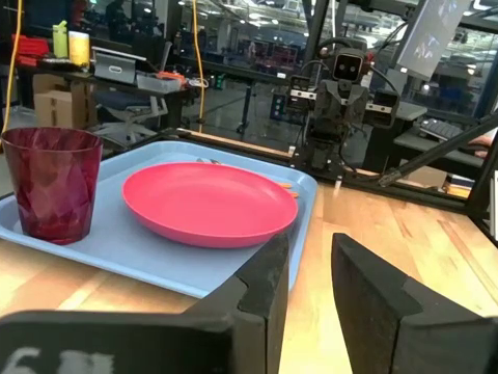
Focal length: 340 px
**From the wrist cam's point of view, where is the tray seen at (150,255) relative to the gripper's aim, horizontally and vertically, in inches? Leave out the unit. Count left and up as positive.**
[+6.4, -6.0]

**How far is the cup displaced sideways from the gripper fingers, in inches? Leave out the unit. Use signs: + is left.**
+9.7

**how far forward along the tool axis is the cup relative to the finger tips
Report lengths in inches. Leave out the unit.**
9.0

**How far is the tray beyond where the jaws currently end, along the gripper axis, in inches? Leave out the unit.**
9.9

